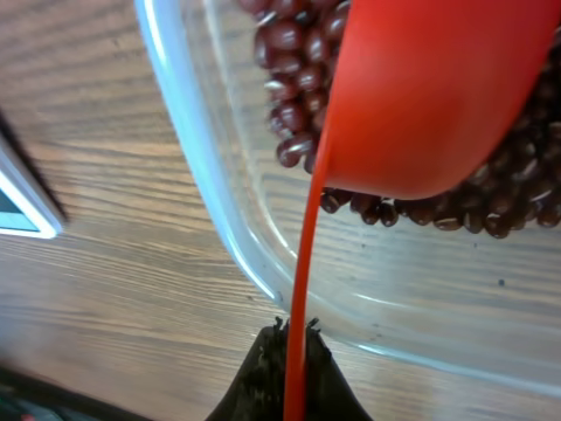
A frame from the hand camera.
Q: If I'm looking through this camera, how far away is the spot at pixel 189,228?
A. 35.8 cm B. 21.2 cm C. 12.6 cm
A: B.
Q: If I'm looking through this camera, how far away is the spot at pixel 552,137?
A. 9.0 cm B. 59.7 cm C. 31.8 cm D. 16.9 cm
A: A.
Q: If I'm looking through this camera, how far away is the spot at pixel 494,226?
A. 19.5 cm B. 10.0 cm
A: B.
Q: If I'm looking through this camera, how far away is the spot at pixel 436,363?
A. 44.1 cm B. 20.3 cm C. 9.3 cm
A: B.
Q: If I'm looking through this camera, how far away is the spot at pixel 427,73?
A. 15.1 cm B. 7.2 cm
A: B.
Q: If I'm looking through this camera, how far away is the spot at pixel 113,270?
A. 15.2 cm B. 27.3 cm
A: B.
